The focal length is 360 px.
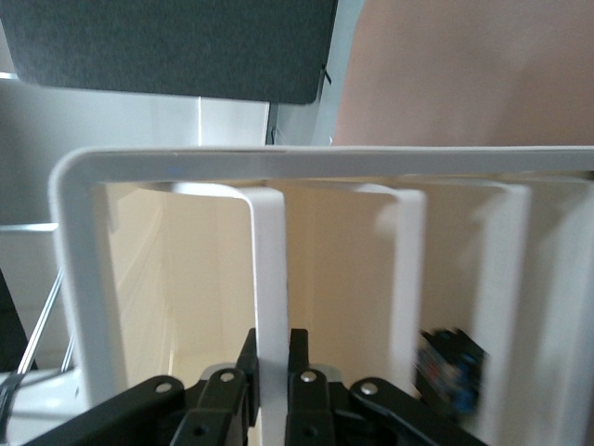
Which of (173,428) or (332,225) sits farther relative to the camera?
(332,225)

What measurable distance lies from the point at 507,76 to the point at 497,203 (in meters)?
0.166

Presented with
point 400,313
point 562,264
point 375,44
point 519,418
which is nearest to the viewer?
point 400,313

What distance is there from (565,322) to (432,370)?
9.2cm

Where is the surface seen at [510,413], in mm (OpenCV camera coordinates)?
(150, 134, 255)

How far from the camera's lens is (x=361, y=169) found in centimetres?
15.1

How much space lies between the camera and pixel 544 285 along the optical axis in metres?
0.232

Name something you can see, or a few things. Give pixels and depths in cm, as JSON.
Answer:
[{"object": "white wall", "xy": [270, 279], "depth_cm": 13.0}]

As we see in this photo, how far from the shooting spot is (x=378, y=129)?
492 millimetres

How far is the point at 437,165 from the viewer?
16.1 cm

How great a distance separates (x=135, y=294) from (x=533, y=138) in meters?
0.297

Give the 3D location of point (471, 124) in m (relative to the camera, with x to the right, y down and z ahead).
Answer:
(0.158, -0.094, 0.331)

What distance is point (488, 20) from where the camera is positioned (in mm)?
309

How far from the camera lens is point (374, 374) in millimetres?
198

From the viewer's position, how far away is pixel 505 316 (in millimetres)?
194

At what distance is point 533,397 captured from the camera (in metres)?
0.245

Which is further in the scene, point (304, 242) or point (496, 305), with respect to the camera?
point (304, 242)

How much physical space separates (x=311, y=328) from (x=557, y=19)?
294 millimetres
